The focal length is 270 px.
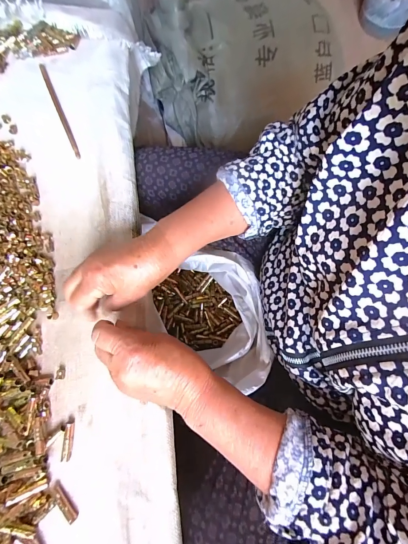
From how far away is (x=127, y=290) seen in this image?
0.278m

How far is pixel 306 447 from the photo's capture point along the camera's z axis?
24.2cm

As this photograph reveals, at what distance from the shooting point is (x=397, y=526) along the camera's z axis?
193 mm

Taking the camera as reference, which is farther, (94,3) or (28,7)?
(94,3)

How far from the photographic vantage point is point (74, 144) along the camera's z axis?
0.385 metres

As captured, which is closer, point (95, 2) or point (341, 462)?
point (341, 462)

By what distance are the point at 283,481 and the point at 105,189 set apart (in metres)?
0.375

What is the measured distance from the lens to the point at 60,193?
38.2cm

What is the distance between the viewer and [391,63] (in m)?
0.201

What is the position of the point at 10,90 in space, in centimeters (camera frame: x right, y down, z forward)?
(-30.1, -28.2, 42.7)

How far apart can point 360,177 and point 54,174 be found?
38.1cm

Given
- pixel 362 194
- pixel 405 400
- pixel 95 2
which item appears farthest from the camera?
pixel 95 2

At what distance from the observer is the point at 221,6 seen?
68.3cm

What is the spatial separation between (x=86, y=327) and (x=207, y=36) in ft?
2.285

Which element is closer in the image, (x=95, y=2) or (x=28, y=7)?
(x=28, y=7)

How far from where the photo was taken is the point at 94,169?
37.5 centimetres

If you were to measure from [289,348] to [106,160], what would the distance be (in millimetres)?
336

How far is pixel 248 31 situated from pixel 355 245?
2.364ft

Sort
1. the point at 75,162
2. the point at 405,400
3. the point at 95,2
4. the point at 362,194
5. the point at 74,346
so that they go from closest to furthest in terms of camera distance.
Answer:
the point at 405,400, the point at 362,194, the point at 74,346, the point at 75,162, the point at 95,2

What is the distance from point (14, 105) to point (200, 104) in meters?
0.396

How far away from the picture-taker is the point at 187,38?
61.1 centimetres

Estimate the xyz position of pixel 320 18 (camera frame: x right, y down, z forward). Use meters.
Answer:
(0.291, -0.635, 0.687)

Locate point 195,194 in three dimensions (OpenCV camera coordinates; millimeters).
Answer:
(-13, -110, 387)
